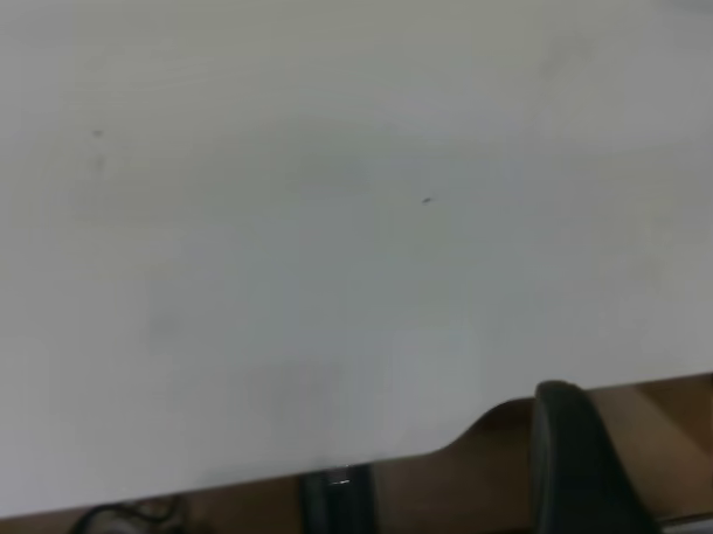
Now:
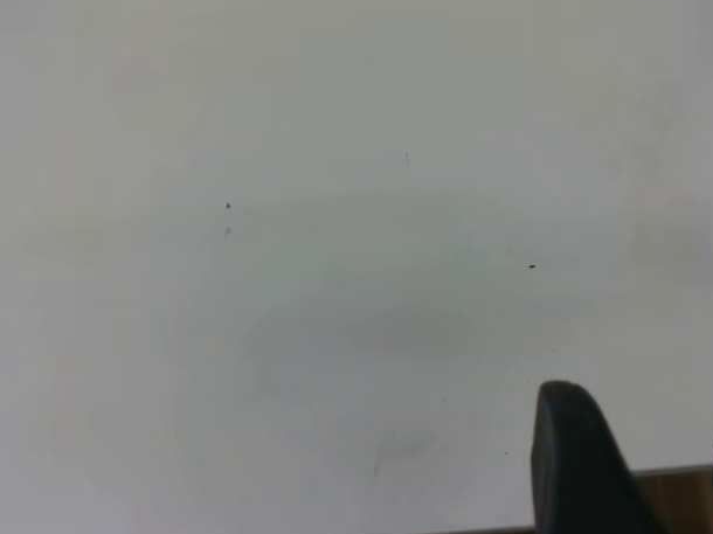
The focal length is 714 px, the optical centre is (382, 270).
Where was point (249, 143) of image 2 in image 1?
[120, 56]
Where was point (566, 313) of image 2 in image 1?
[460, 251]
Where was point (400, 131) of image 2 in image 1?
[291, 45]
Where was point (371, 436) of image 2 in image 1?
[270, 381]
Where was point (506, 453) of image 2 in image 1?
[401, 392]
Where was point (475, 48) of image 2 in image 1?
out of view
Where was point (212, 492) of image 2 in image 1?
[110, 444]
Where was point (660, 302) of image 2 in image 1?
[549, 237]
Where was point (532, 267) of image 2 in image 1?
[429, 202]
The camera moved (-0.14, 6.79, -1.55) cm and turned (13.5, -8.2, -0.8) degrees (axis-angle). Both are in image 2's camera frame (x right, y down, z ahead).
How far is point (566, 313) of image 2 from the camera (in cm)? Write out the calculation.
Match in image 1: (460, 251)
Lens distortion: small
Without the rotation = (460, 251) rotated by (-13.5, 8.2, 0.8) degrees = (568, 425)
Parallax in y = 425 - 313 = 112 px
Pixels from centre = 425 - 270 = 155 px
Depth = (focal length * move down - pixels from centre * move ahead) / parallax = (714 * 6.79 - 155 * (-1.55)) / 112 = (4848.06 - (-240.25)) / 112 = 5088.31 / 112 = 45.4 cm
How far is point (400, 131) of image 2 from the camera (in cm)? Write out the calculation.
Match in image 1: (291, 45)
Lens distortion: small
Without the rotation = (291, 45) rotated by (-13.5, 8.2, 0.8) degrees = (398, 221)
Parallax in y = 221 - 131 = 90 px
Pixels from centre = 221 - 270 = -49 px
Depth = (focal length * move down - pixels from centre * move ahead) / parallax = (714 * 6.79 - (-49) * (-1.55)) / 90 = (4848.06 - 75.95) / 90 = 4772.11 / 90 = 53.0 cm
